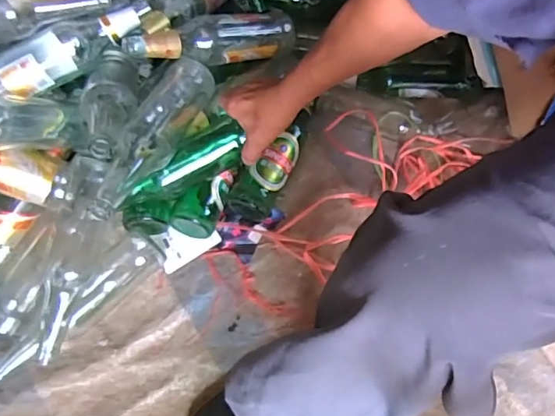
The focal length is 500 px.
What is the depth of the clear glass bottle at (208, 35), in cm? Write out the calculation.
Endpoints: (122, 50), (294, 26)
True size ≈ 25.2 cm
Apparent size = sqrt((294 - 122)^2 + (50 - 26)^2) = 174 px
Depth = focal length * true size / apparent size = 500 * 25.2 / 174 = 72.4 cm
